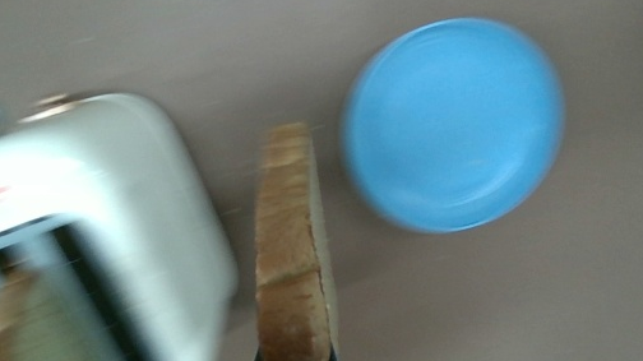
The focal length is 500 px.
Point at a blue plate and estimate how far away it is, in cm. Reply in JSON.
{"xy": [454, 121], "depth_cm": 47.5}
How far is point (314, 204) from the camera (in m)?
0.17
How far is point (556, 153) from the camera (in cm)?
50.0
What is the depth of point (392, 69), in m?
0.45
